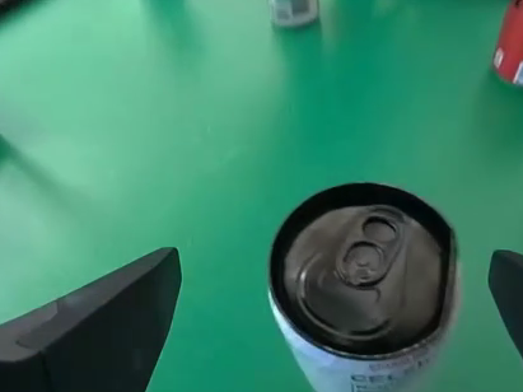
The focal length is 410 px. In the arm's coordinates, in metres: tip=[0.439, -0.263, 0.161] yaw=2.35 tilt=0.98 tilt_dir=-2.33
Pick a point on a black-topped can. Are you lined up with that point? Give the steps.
Black-topped can: at (364, 287)
Going straight down, the gripper lands at: (336, 280)
Gap right in the picture ≈ 0.008 m
Gap up in the picture ≈ -0.002 m
Picture right, in the arm's axes = (cos(yaw), sin(yaw)) = (cos(2.35), sin(2.35)) = (-0.703, 0.711)
Picture up, in the arm's axes = (-sin(yaw), cos(yaw)) = (-0.711, -0.703)
Move = gap right × picture right + gap up × picture up = 0.008 × (-0.703, 0.711) + (-0.002) × (-0.711, -0.703) = (-0.004, 0.007) m
New position = tip + move = (0.439, -0.263) + (-0.004, 0.007) = (0.435, -0.256) m
Length of the move = √((-0.004)² + 0.007²) = 0.008 m
Lined up (within 0.02 m)? 0.008 < 0.02, so yes
